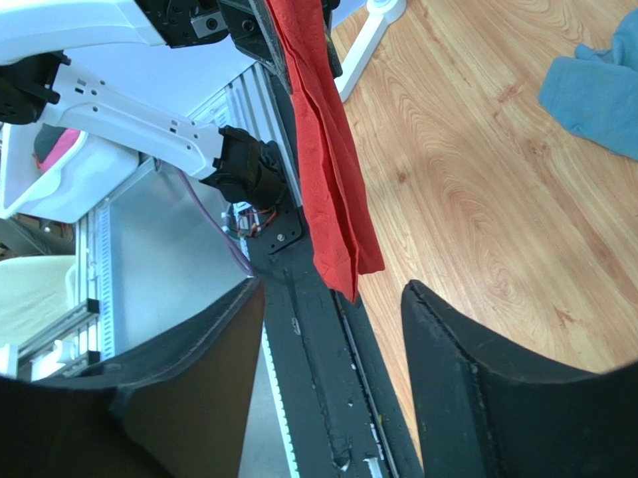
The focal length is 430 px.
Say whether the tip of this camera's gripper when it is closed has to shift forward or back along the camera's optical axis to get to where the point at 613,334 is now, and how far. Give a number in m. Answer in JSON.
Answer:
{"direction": "forward", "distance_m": 0.248}

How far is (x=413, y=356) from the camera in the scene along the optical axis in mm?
127

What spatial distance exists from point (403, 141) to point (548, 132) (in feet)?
0.61

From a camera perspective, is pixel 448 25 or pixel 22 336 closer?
pixel 448 25

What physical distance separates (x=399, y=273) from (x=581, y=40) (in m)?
0.36

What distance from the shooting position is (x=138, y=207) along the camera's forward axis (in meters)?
0.92

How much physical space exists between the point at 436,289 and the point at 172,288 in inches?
19.08

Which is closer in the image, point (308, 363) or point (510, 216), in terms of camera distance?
point (510, 216)

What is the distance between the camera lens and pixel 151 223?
87.8 centimetres

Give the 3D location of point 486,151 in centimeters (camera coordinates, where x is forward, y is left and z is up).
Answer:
(52.6, -20.8, 11.0)

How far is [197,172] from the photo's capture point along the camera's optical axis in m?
0.57

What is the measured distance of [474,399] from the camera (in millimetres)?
70

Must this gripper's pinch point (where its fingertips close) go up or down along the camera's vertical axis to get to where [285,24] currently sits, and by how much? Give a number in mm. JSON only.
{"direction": "up", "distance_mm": 96}

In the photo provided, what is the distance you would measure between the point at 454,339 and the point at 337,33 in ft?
2.48

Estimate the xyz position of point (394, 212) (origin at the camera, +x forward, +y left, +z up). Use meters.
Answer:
(0.573, -0.102, 0.035)

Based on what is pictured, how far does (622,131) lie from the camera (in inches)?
16.68

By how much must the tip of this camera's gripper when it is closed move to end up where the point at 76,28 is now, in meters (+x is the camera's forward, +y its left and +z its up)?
(0.198, 0.200, 0.187)

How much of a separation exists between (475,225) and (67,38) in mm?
449

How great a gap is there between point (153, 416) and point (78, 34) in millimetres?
389

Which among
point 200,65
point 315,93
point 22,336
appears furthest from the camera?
point 22,336

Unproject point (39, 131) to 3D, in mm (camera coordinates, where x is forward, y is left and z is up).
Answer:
(1044, 673, 259)

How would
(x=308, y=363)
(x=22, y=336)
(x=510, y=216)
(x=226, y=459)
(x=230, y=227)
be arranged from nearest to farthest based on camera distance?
(x=226, y=459), (x=510, y=216), (x=308, y=363), (x=230, y=227), (x=22, y=336)

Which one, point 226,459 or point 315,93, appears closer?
point 226,459

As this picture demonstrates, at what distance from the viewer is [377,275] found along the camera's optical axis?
55.9cm

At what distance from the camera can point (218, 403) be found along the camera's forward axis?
9.6cm

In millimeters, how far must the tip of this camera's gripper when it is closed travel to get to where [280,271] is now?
500

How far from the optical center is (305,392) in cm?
55.9
